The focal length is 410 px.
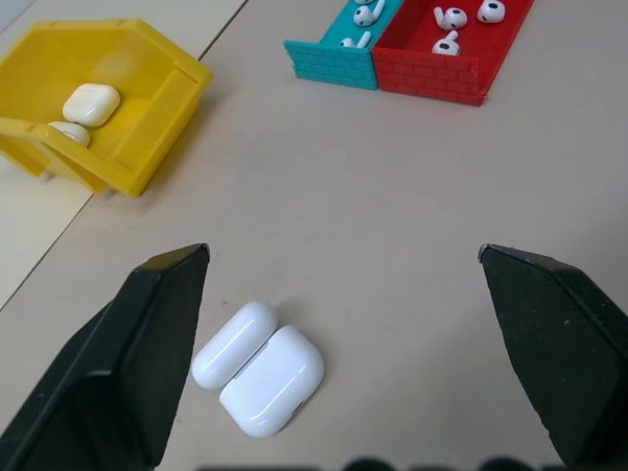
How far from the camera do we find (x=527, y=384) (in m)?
0.084

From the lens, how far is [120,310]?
0.065 meters

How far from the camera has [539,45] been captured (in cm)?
25.3

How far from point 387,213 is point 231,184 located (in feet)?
0.360

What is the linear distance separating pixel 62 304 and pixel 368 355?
21.2cm

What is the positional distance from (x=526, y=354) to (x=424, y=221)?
0.138 meters

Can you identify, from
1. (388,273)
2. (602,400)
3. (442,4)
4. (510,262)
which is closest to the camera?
(602,400)

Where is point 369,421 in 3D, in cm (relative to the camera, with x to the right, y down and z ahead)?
(2.4, 8.0, 17.6)

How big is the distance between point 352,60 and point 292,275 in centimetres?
15.0

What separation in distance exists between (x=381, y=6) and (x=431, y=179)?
167mm

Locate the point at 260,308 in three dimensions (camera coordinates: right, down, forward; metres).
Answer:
(-0.025, 0.035, 0.196)

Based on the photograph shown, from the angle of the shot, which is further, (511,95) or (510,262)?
(511,95)

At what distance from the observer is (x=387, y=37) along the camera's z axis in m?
0.268

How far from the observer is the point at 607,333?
0.064 meters

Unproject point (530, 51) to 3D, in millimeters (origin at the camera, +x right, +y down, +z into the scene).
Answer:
(132, -112, 252)

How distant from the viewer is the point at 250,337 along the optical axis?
19.0cm

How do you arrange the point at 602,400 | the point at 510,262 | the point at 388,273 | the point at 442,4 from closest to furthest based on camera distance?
1. the point at 602,400
2. the point at 510,262
3. the point at 388,273
4. the point at 442,4

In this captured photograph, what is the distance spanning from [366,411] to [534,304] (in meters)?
0.117

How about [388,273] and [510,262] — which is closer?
[510,262]

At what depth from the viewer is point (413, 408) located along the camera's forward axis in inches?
6.72

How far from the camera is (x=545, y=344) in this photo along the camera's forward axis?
0.078m

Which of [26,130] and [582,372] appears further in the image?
[26,130]

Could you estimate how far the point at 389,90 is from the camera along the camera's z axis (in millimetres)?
275
